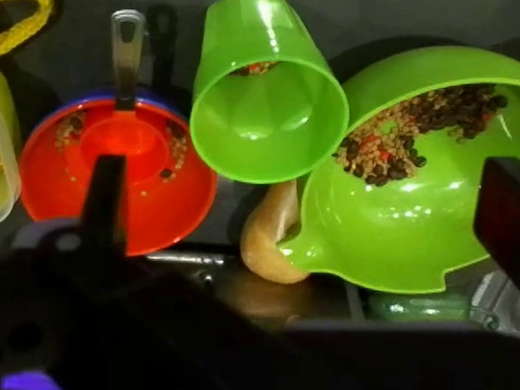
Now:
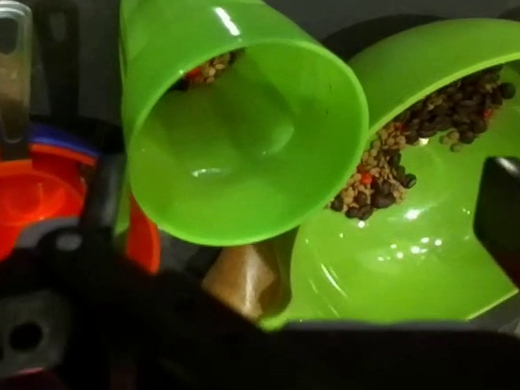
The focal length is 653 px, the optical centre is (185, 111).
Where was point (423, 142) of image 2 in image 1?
[433, 133]
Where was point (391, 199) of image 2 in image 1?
[403, 173]
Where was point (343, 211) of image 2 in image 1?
[363, 177]
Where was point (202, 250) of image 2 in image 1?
[253, 193]
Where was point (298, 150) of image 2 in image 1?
[310, 127]
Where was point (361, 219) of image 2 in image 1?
[376, 185]
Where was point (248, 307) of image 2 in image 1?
[277, 235]
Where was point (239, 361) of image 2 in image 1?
on the gripper
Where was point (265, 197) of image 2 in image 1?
[282, 155]
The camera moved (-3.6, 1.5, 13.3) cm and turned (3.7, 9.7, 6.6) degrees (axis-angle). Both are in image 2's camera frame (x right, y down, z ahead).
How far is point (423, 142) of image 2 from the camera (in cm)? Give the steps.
In image 1: (433, 133)
Lens distortion: small
With the camera's turn undone = (433, 133) rotated by (-3.7, -9.7, -6.6) degrees = (317, 152)
Disparity in x = 317 − 423 = -106 px
Pixels from centre = 317 − 185 = 132 px
Depth = (focal length × move right − pixels from centre × move ahead) ÷ disparity = (653 × (-3.6) − 132 × 13.3) ÷ (-106) = (-2350.8 − 1755.6) ÷ (-106) = -4106.4 ÷ (-106) = 38.7 cm
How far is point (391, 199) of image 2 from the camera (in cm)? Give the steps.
In image 1: (403, 173)
Lens distortion: small
With the camera's turn undone = (403, 173) rotated by (-3.7, -9.7, -6.6) degrees = (295, 194)
Disparity in x = 295 − 391 = -96 px
Pixels from centre = 295 − 185 = 110 px
Depth = (focal length × move right − pixels from centre × move ahead) ÷ disparity = (653 × (-3.6) − 110 × 13.3) ÷ (-96) = (-2350.8 − 1463) ÷ (-96) = -3813.8 ÷ (-96) = 39.7 cm
